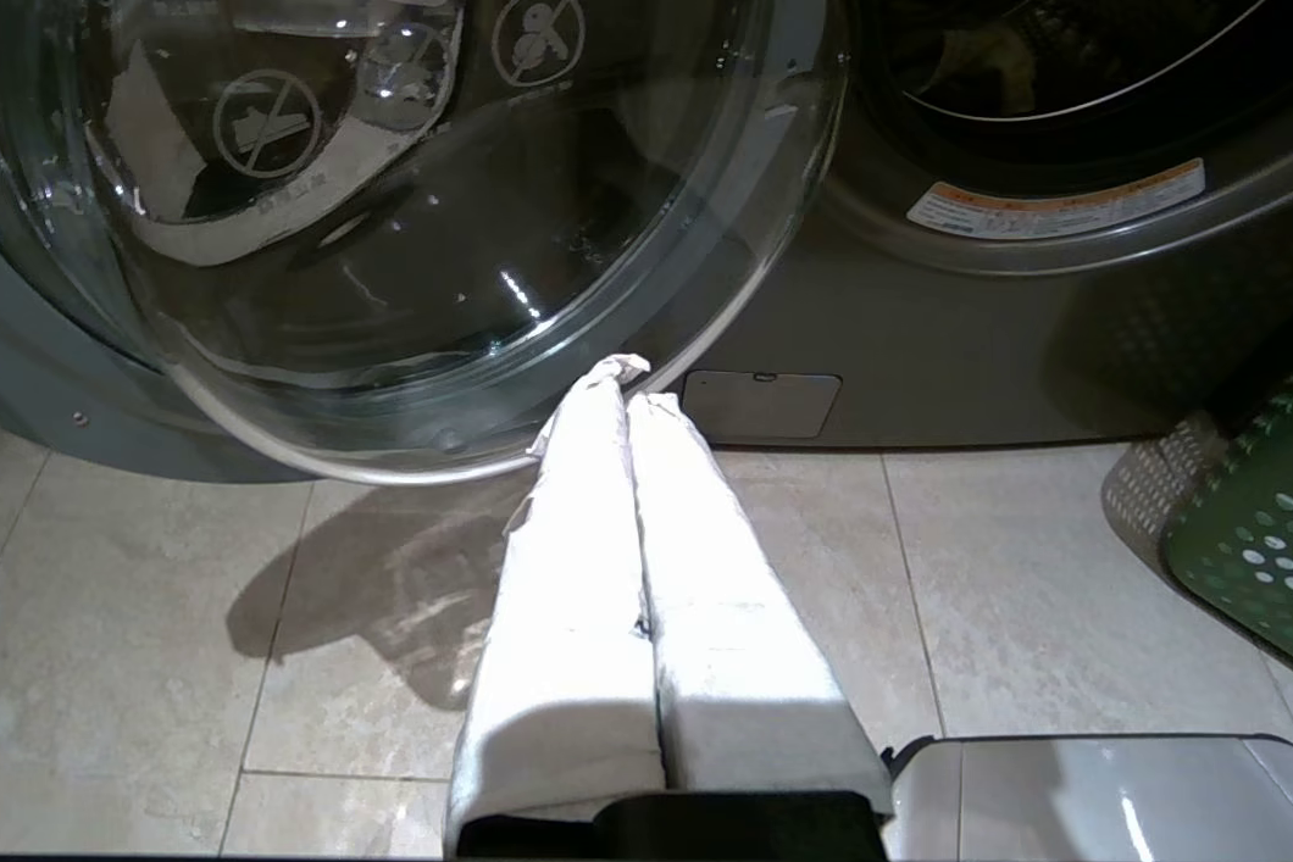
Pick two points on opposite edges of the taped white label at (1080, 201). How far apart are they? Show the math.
True span ≈ 24.5 cm
Edges: (908, 217), (1203, 191)
Span in the image = √((1203 - 908)² + (217 - 191)²) = 296 px
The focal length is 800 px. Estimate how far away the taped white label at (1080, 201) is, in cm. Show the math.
Depth = focal length · true span / span in the image = 800 · 24.5 / 296 = 66.2 cm
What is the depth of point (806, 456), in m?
0.927
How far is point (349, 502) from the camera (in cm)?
90.3
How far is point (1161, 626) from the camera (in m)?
0.803
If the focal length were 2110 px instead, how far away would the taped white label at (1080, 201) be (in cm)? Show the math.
Depth = focal length · true span / span in the image = 2110 · 24.5 / 296 = 174.6 cm
